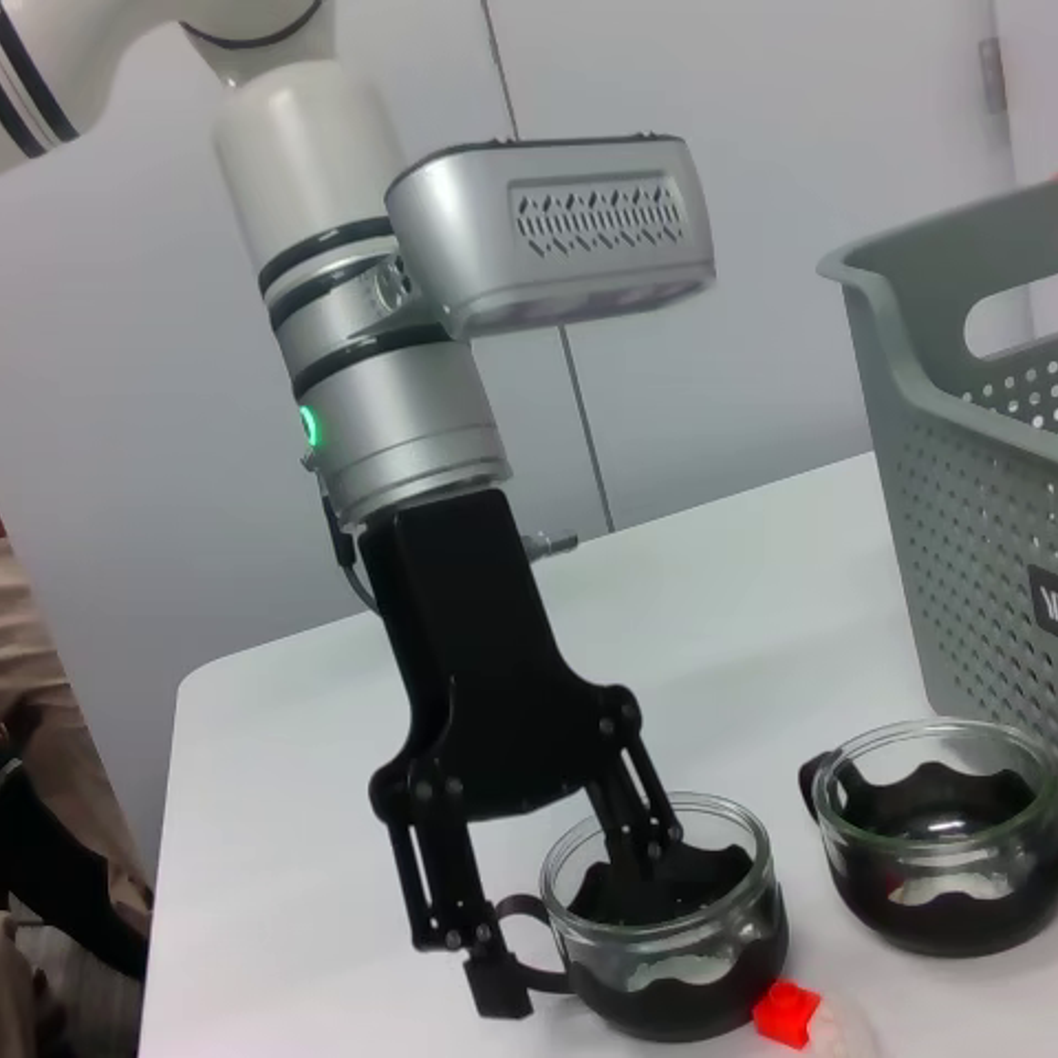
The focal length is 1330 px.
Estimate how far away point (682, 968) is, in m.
0.406
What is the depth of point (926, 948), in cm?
42.7
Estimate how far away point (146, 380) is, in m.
0.867
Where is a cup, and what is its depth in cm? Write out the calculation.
Position in the image: (937, 814)
Opposite edges: (907, 723), (990, 953)
Apparent size = √((990 − 907)² + (953 − 723)²) = 245 px
Physical size ≈ 8.6 cm
Depth = focal length × physical size / apparent size = 1330 × 8.6 / 245 = 46.7 cm
